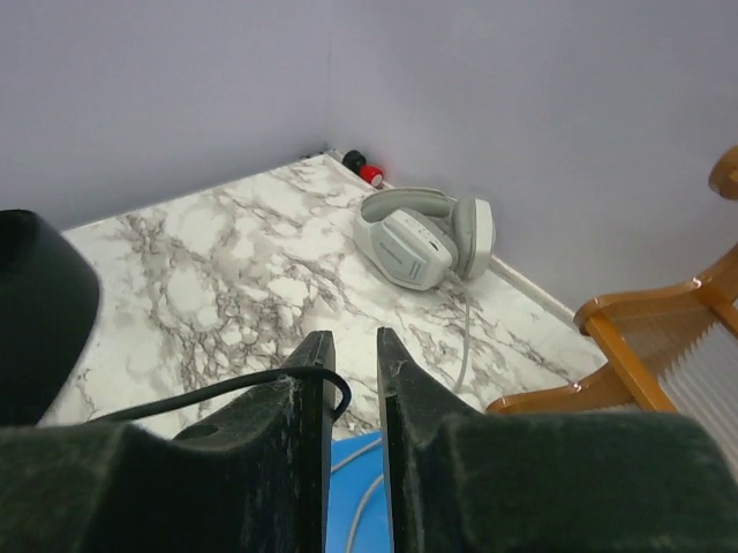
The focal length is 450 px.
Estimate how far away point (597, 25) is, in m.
0.44
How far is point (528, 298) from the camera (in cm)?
60.5
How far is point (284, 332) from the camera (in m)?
0.52
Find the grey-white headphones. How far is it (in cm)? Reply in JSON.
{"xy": [419, 233], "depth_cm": 53.8}
